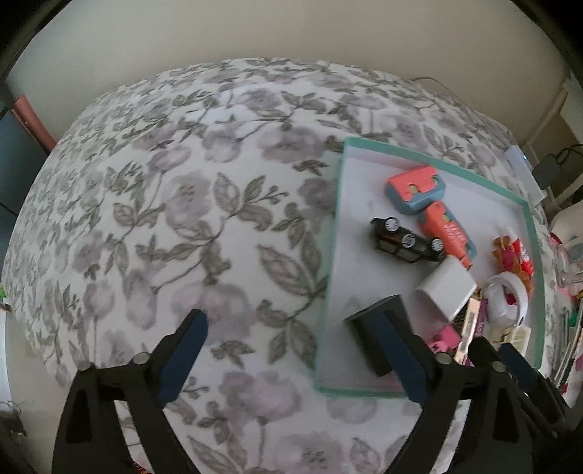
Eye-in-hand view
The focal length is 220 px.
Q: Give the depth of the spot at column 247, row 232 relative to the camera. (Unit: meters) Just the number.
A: 0.205
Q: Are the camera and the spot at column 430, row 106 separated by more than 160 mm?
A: yes
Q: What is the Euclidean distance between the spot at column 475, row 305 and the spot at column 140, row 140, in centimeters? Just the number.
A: 46.0
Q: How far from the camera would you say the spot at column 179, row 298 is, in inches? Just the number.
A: 7.3
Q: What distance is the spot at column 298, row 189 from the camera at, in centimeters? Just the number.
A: 22.0
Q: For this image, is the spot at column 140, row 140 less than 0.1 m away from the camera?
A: no
